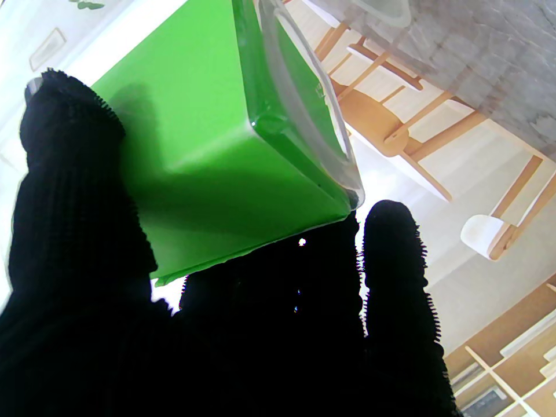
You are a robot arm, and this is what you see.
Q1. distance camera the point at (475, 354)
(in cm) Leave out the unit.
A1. 35.7

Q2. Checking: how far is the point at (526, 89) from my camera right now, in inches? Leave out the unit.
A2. 12.6

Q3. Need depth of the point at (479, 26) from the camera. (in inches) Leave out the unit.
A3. 11.5

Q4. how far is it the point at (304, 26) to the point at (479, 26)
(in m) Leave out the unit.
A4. 0.375

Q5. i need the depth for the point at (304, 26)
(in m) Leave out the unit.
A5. 0.596

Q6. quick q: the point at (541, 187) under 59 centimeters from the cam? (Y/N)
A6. Y.

